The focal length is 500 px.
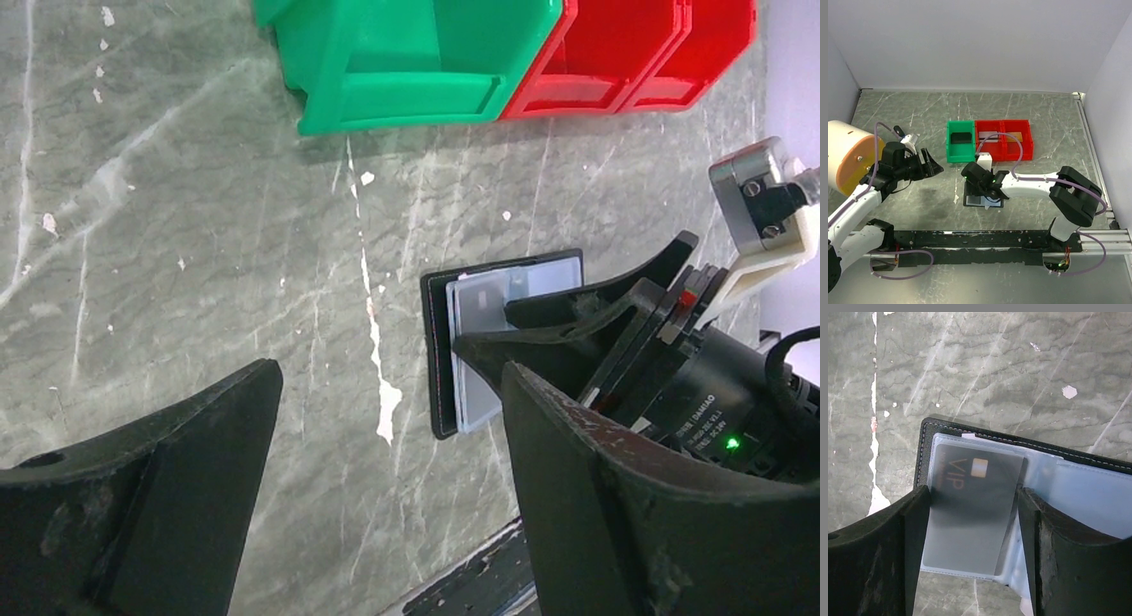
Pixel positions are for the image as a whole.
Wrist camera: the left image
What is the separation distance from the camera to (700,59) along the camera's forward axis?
1.287 ft

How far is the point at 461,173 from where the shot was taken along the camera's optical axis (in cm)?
31.0

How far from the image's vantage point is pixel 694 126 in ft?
1.620

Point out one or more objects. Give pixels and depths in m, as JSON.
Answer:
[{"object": "holder", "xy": [440, 371], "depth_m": 0.309}]

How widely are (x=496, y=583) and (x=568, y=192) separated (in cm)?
29.5

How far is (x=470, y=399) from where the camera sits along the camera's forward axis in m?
0.323

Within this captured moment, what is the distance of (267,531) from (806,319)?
0.736m

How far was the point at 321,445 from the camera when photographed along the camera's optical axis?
0.880 ft

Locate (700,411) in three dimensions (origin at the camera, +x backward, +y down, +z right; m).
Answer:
(-0.227, 0.046, 0.133)

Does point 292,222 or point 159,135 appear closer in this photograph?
point 159,135

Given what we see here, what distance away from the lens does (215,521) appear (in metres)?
0.104

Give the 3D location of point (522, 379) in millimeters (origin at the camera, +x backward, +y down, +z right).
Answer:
(-135, 18, 30)

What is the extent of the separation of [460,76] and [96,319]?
7.71 inches

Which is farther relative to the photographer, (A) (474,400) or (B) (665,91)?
(B) (665,91)

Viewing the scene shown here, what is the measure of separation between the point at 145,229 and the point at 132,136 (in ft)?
0.121

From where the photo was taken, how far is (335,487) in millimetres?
276

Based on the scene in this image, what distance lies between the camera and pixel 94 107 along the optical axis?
0.629 ft

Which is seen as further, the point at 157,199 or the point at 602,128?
the point at 602,128
